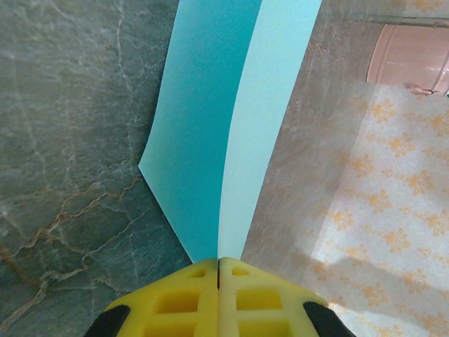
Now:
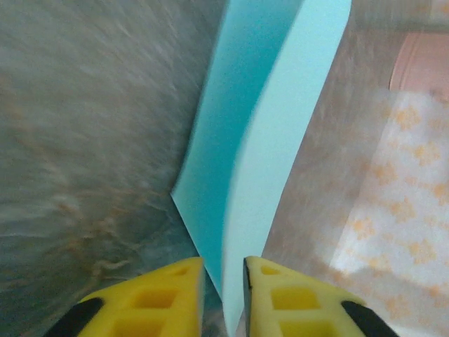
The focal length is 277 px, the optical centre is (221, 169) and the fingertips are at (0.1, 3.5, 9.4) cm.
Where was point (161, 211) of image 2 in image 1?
[119, 213]
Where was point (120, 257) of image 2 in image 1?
[71, 266]
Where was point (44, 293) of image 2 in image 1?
out of view
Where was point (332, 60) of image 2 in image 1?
[307, 50]
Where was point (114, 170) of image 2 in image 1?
[56, 171]
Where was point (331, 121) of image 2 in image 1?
[308, 113]
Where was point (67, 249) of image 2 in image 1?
[0, 263]
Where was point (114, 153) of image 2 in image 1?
[54, 150]
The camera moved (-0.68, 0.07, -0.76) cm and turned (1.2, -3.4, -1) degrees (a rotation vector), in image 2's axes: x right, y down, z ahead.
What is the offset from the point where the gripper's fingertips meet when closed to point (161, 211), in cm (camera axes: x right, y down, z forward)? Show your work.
In image 1: (119, 213)
Lens distortion: small
With the camera's turn undone = (119, 213) rotated by (-1.2, 3.4, 1) degrees = (136, 216)
Disparity in x = 136 - 161 = -25 px
Pixels from centre = 136 - 221 = -85 px
Depth = (focal length * move right - pixels from centre * move ahead) / disparity = (277 * (-0.68) - (-85) * (-0.76)) / (-25) = (-188.36 - 64.6) / (-25) = -252.96 / (-25) = 10.1 cm
Right of the camera = (x - centre x) * depth / focal length = (161 - 221) * 10.1 / 277 = -2.2 cm
Down from the camera = (y - centre y) * depth / focal length = (211 - 169) * 10.1 / 277 = 1.5 cm
From the fingertips = (right, down, depth) - fingertips = (-2.2, 1.5, 10.1) - (0.1, 3.5, 9.4) = (-2.3, -2.0, 0.7) cm
Between the fingers? maybe
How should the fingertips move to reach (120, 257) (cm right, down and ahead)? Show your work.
In image 1: (71, 266)
Lens distortion: small
With the camera's turn undone = (71, 266) rotated by (-1.2, 3.4, 1) degrees = (89, 267)
Disparity in x = 89 - 120 = -31 px
Pixels from centre = 89 - 221 = -132 px
Depth = (focal length * move right - pixels from centre * move ahead) / disparity = (277 * (-0.68) - (-132) * (-0.76)) / (-31) = (-188.36 - 100.32) / (-31) = -288.68 / (-31) = 9.3 cm
Right of the camera = (x - centre x) * depth / focal length = (120 - 221) * 9.3 / 277 = -3.4 cm
Down from the camera = (y - centre y) * depth / focal length = (257 - 169) * 9.3 / 277 = 3.0 cm
From the fingertips = (right, down, depth) - fingertips = (-3.4, 3.0, 9.3) - (0.1, 3.5, 9.4) = (-3.5, -0.5, -0.1) cm
Between the fingers? maybe
